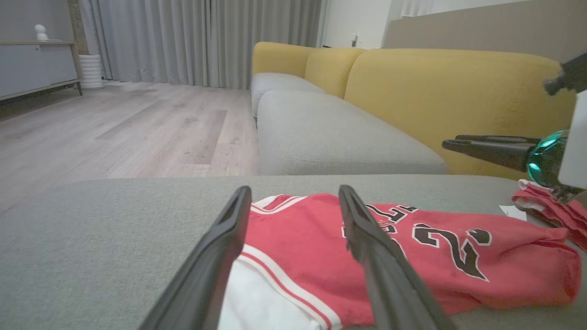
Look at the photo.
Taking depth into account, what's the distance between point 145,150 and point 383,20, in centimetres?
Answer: 191.0 centimetres
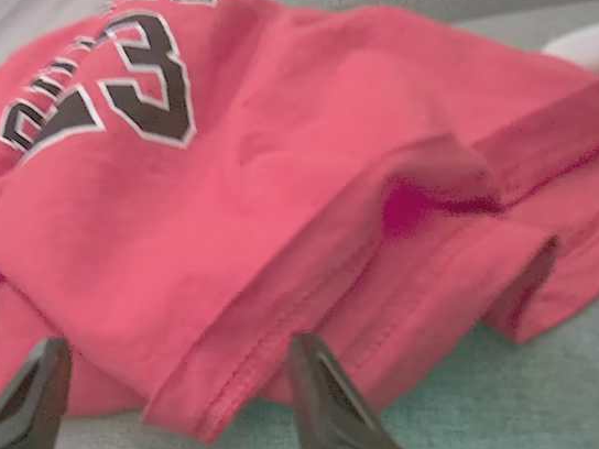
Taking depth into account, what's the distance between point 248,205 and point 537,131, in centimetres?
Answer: 8.6 centimetres
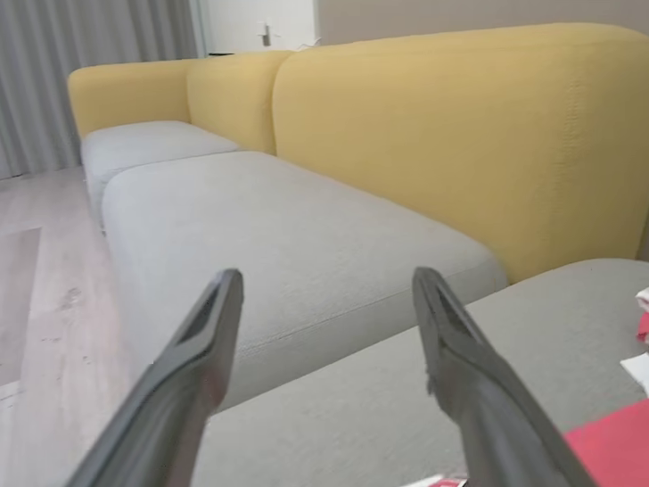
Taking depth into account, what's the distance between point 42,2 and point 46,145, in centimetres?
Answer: 94.1 centimetres
